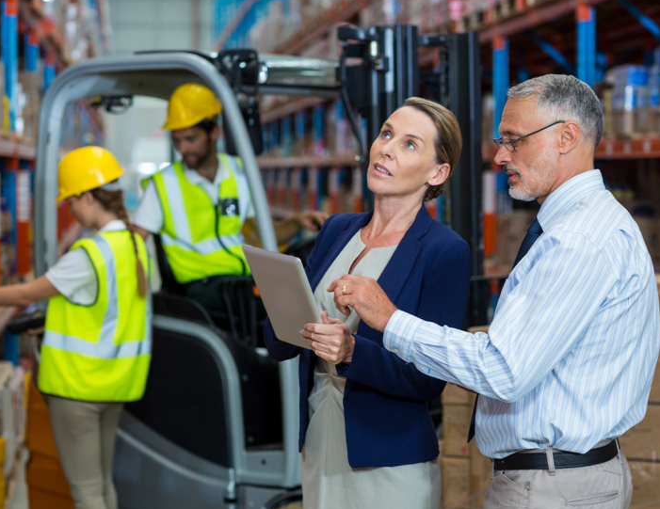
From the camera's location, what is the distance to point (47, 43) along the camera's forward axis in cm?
752

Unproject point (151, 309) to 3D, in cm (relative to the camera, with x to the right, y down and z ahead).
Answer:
(-81, 25, 347)

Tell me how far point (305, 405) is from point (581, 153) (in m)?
1.00

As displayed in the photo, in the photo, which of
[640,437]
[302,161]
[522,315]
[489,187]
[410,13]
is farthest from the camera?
[302,161]

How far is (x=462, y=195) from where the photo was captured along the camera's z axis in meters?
3.49

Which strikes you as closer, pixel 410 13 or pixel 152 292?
pixel 152 292

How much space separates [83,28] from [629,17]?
7.30 m

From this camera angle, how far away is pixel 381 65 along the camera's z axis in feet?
11.1

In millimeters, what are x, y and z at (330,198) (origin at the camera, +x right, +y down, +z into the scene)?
(1, -861, 11834)

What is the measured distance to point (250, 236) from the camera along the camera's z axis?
4.07 meters

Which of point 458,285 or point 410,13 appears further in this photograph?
point 410,13

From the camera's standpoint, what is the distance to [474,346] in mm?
1587

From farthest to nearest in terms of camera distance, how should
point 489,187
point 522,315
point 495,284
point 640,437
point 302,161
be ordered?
point 302,161
point 489,187
point 495,284
point 640,437
point 522,315

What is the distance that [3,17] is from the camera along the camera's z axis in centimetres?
537

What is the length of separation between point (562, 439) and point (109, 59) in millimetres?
2753

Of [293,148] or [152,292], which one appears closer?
[152,292]

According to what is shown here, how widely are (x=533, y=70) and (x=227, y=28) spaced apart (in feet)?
47.2

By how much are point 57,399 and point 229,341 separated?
75cm

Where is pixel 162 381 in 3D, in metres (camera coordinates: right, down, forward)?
(-0.79, 0.60, 3.60)

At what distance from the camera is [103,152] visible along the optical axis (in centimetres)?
332

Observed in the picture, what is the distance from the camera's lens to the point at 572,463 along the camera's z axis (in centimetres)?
173

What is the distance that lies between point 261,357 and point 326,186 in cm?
991

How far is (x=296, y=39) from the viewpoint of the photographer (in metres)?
13.2
